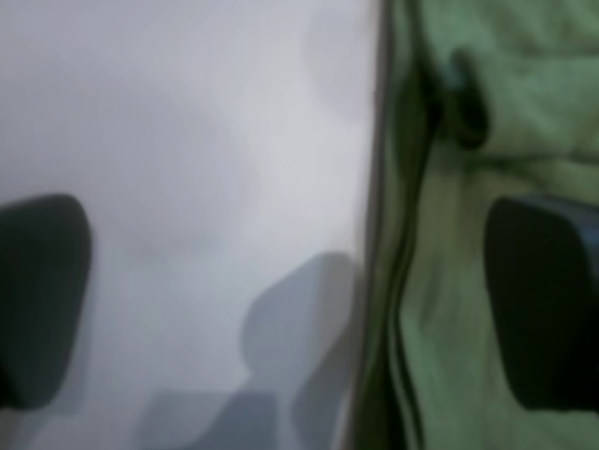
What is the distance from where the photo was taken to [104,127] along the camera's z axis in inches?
5.12

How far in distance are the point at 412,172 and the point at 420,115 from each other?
19mm

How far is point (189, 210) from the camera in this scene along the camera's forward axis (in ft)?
0.452

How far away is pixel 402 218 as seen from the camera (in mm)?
154

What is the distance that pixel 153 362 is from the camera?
0.431 ft

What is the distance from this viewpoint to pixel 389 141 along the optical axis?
15.6 cm

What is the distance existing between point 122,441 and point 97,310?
0.034 meters

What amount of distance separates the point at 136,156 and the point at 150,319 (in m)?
0.043

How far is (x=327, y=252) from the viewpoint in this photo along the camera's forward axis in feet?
0.489

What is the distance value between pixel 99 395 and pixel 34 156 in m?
0.061

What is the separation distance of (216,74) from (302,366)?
85 millimetres

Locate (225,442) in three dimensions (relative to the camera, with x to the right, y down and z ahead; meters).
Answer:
(-0.020, 0.059, 0.135)

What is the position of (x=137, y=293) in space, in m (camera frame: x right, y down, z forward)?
(-0.043, 0.018, 0.132)

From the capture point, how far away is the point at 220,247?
0.458 ft

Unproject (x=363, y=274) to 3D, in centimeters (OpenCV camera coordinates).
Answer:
(1.9, 1.5, 15.2)

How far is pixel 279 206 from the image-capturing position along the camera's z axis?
14.6 centimetres

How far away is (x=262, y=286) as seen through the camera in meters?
0.142

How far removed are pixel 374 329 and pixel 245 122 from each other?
2.78 inches
